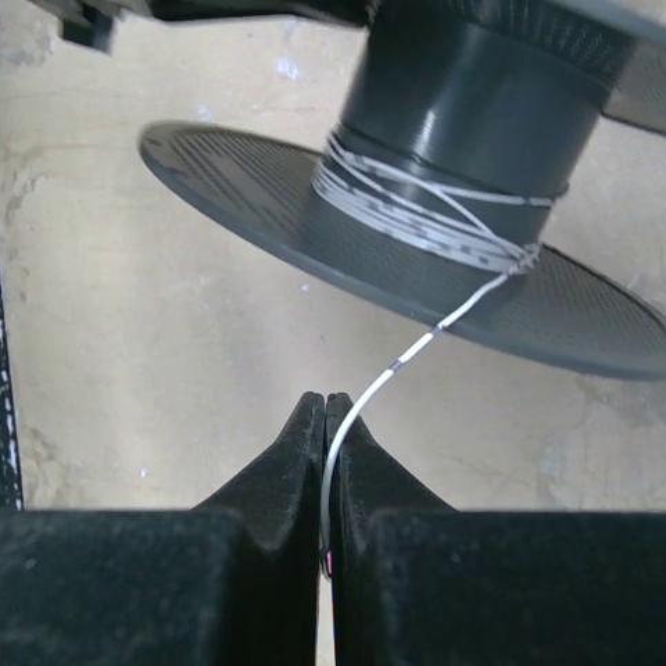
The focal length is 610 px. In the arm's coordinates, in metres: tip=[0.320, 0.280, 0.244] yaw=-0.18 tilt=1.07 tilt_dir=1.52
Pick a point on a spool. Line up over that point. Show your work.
Spool: pixel (490, 79)
Going straight down, the gripper lands at: (418, 425)
Offset right in the picture ≈ 0.044 m
Offset up in the picture ≈ 0.089 m
Picture right, in the arm's axes = (cos(yaw), sin(yaw)) = (cos(-0.18), sin(-0.18)) = (0.984, -0.179)
Picture up, in the arm's axes = (-sin(yaw), cos(yaw)) = (0.179, 0.984)
Move = offset right * picture right + offset up * picture up = 0.044 * (0.984, -0.179) + 0.089 * (0.179, 0.984) = (0.059, 0.080) m
Target = tip + move = (0.320, 0.280) + (0.059, 0.080) = (0.379, 0.360) m
Distance to move = sqrt(0.059^2 + 0.080^2) = 0.099 m
Lined up before moving (within 0.02 m)? 0.099 >= 0.02, so no
